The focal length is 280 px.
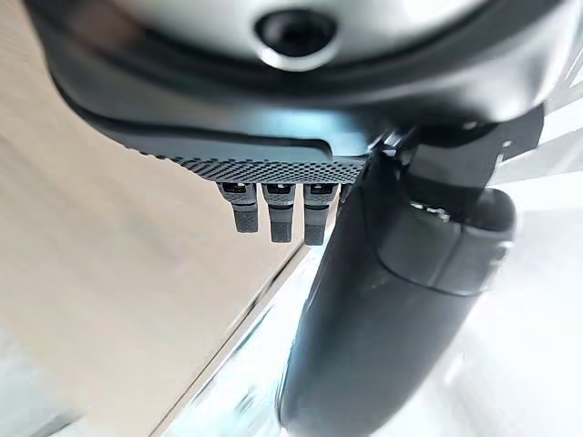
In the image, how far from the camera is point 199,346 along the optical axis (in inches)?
25.32

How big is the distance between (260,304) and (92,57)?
1.976ft

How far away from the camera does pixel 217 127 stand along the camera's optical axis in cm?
5.4

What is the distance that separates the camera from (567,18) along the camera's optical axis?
37mm

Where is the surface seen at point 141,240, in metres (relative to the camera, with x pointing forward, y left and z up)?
(0.590, 0.347, -0.023)

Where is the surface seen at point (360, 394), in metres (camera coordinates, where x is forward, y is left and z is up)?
(0.068, -0.014, -0.040)

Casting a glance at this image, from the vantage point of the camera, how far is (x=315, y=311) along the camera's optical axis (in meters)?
0.066

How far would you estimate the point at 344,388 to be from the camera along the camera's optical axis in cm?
6.8

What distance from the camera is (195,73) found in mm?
45

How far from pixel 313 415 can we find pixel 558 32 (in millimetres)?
91

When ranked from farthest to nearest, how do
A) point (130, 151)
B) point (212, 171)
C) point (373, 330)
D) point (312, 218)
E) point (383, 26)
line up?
1. point (130, 151)
2. point (312, 218)
3. point (212, 171)
4. point (373, 330)
5. point (383, 26)

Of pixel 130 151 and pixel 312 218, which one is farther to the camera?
pixel 130 151

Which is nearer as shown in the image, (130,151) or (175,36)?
(175,36)

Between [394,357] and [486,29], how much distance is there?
0.199 feet

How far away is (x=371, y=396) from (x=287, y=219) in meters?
0.130

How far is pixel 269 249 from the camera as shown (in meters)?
0.576

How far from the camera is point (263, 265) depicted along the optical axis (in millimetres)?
584

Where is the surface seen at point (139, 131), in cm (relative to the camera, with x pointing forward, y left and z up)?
(5.6, 3.3, 2.0)

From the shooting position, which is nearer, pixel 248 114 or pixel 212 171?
pixel 248 114

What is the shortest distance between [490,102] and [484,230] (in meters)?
0.022

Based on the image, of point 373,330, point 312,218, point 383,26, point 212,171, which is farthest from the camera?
point 312,218

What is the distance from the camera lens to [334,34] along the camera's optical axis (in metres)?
0.040
